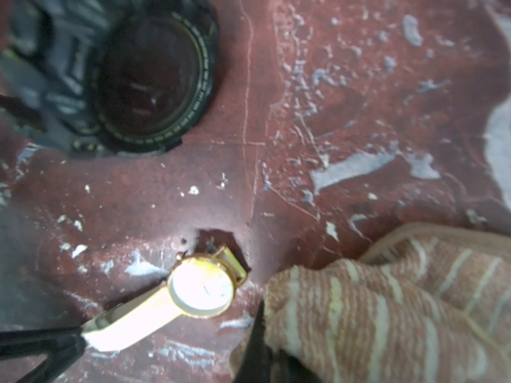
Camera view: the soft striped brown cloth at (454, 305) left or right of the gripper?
Right.
